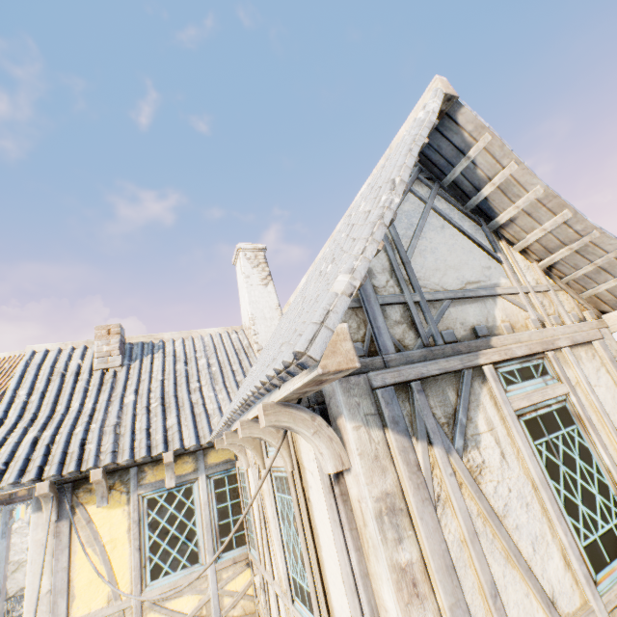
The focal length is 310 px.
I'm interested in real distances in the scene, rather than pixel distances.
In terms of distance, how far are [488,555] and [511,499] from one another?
1.56 ft

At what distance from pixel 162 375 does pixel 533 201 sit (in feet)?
24.2

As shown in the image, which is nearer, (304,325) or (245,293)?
(304,325)

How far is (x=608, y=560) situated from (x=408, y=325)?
7.91 ft

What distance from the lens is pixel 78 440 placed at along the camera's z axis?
5117mm

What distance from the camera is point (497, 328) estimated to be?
3.39 metres

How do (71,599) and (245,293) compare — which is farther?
(245,293)

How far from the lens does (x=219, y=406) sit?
6.29 m

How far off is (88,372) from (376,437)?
6.96 metres

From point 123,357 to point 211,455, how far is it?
136 inches

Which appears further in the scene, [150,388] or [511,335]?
[150,388]

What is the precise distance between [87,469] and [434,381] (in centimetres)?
523

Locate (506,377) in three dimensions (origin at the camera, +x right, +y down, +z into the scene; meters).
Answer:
(1.90, 0.66, 2.96)

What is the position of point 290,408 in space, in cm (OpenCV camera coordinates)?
(-13, 71, 218)

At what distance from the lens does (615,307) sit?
13.5 feet

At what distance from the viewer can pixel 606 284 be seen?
397cm

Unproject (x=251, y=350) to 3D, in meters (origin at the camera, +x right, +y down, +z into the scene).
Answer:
(-1.53, 1.12, 8.24)

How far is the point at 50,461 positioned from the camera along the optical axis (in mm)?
4770

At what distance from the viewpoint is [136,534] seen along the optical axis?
4.93 m

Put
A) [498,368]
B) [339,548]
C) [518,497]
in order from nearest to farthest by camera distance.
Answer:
[339,548] < [518,497] < [498,368]

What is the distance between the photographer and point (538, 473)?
2553 millimetres

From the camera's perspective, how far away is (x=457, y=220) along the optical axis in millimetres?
4035

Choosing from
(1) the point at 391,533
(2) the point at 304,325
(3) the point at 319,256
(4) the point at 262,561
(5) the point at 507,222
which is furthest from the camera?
(3) the point at 319,256
